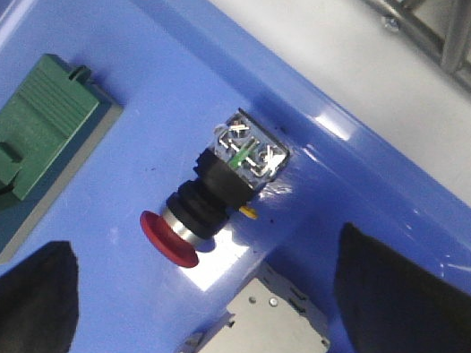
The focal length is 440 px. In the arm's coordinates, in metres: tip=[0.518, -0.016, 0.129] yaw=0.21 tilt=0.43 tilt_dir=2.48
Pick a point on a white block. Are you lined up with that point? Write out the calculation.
White block: pixel (255, 351)
Going straight down, the gripper lands at: (262, 227)
Offset right in the image: about 0.004 m
Offset up in the image: about -0.048 m
Image right, in the arm's axes = (cos(yaw), sin(yaw)) = (cos(0.21), sin(0.21)) = (0.978, 0.208)
Image up, in the arm's axes = (-sin(yaw), cos(yaw)) = (-0.208, 0.978)
Move = offset right * image right + offset up * image up = 0.004 * (0.978, 0.208) + (-0.048) * (-0.208, 0.978) = (0.014, -0.046) m
Goal = tip + move = (0.518, -0.016) + (0.014, -0.046) = (0.532, -0.062) m
Length of the move = sqrt(0.014^2 + (-0.046)^2) = 0.048 m
Lined up (within 0.02 m)? 0.048 >= 0.02, so no
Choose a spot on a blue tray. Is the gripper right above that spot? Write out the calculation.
Blue tray: pixel (151, 87)
Going straight down, the gripper lands at: (262, 227)
Offset right in the image: about -0.061 m
Offset up in the image: about 0.071 m
Image right, in the arm's axes = (cos(yaw), sin(yaw)) = (cos(0.21), sin(0.21)) = (0.978, 0.208)
Image up, in the arm's axes = (-sin(yaw), cos(yaw)) = (-0.208, 0.978)
Move = offset right * image right + offset up * image up = -0.061 * (0.978, 0.208) + 0.071 * (-0.208, 0.978) = (-0.074, 0.057) m
Goal = tip + move = (0.518, -0.016) + (-0.074, 0.057) = (0.444, 0.041) m
Length of the move = sqrt((-0.074)^2 + 0.057^2) = 0.093 m
Lined up (within 0.02 m)? 0.093 >= 0.02, so no
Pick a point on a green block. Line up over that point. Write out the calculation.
Green block: pixel (8, 181)
Going straight down, the gripper lands at: (262, 227)
Offset right in the image: about -0.122 m
Offset up in the image: about 0.020 m
Image right, in the arm's axes = (cos(yaw), sin(yaw)) = (cos(0.21), sin(0.21)) = (0.978, 0.208)
Image up, in the arm's axes = (-sin(yaw), cos(yaw)) = (-0.208, 0.978)
Move = offset right * image right + offset up * image up = -0.122 * (0.978, 0.208) + 0.020 * (-0.208, 0.978) = (-0.123, -0.006) m
Goal = tip + move = (0.518, -0.016) + (-0.123, -0.006) = (0.395, -0.022) m
Length of the move = sqrt((-0.123)^2 + (-0.006)^2) = 0.123 m
Already lined up (within 0.02 m)? 0.123 >= 0.02, so no
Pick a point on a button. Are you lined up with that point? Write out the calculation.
Button: pixel (209, 200)
Going straight down, the gripper lands at: (262, 227)
Offset right in the image: about -0.021 m
Offset up in the image: about 0.015 m
Image right, in the arm's axes = (cos(yaw), sin(yaw)) = (cos(0.21), sin(0.21)) = (0.978, 0.208)
Image up, in the arm's axes = (-sin(yaw), cos(yaw)) = (-0.208, 0.978)
Move = offset right * image right + offset up * image up = -0.021 * (0.978, 0.208) + 0.015 * (-0.208, 0.978) = (-0.024, 0.010) m
Goal = tip + move = (0.518, -0.016) + (-0.024, 0.010) = (0.494, -0.006) m
Length of the move = sqrt((-0.024)^2 + 0.010^2) = 0.026 m
Lined up (within 0.02 m)? 0.026 >= 0.02, so no
